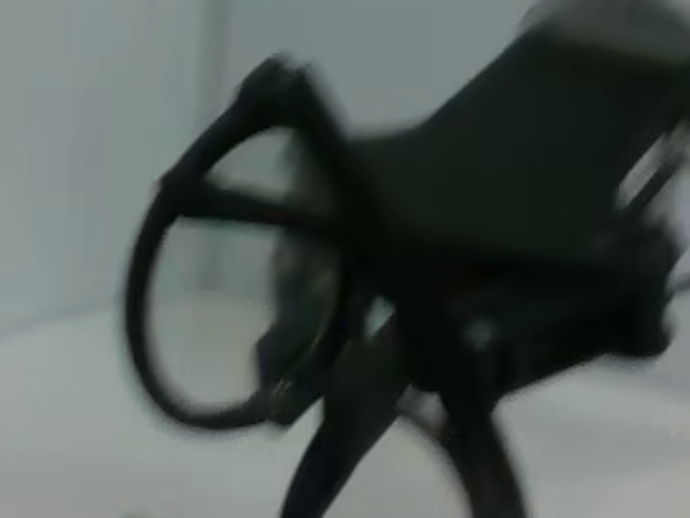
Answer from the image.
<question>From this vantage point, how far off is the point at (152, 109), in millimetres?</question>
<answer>877 mm.</answer>
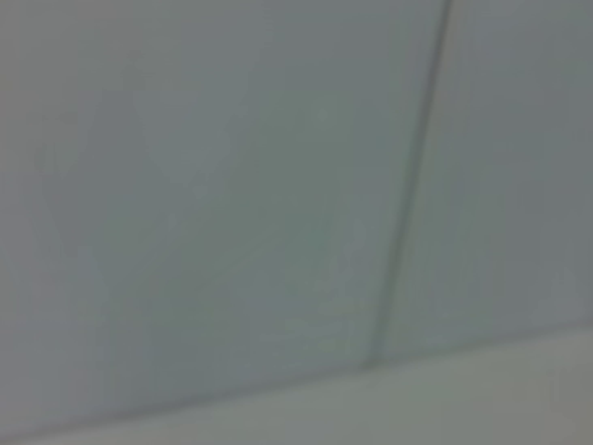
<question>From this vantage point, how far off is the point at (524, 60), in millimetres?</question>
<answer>558 mm.</answer>
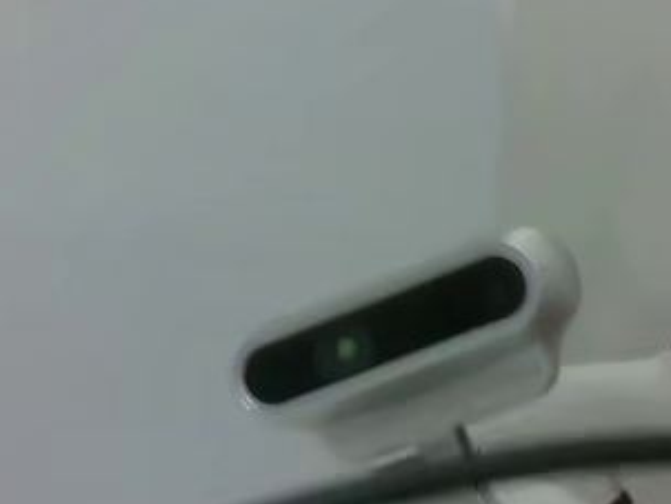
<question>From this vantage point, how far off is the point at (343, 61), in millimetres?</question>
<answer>772 mm.</answer>
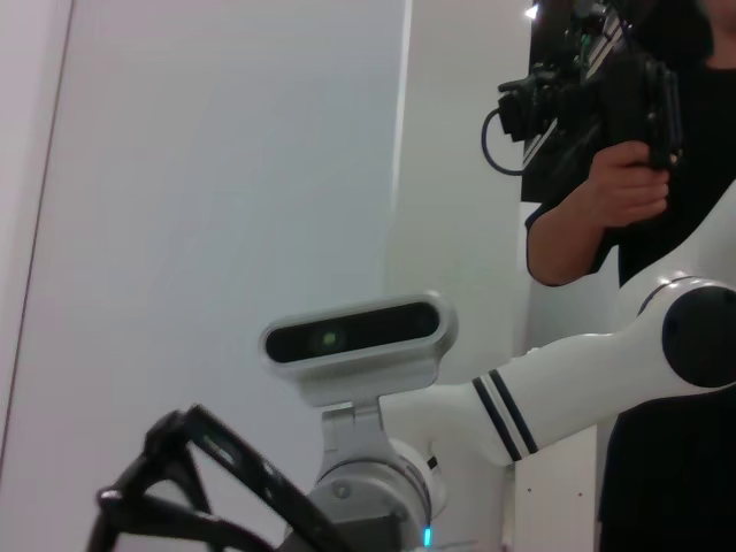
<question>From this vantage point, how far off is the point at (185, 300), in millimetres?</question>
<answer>747 mm.</answer>
